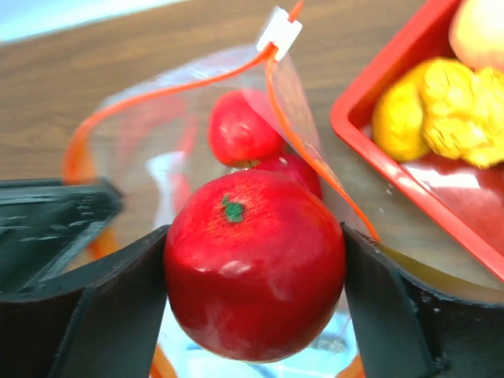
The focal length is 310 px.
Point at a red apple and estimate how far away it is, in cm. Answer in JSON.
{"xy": [254, 250], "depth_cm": 10.3}
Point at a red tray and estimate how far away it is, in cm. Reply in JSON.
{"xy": [462, 196], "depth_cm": 28.3}
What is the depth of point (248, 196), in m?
0.117
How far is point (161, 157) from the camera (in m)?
0.394
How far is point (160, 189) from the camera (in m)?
0.393
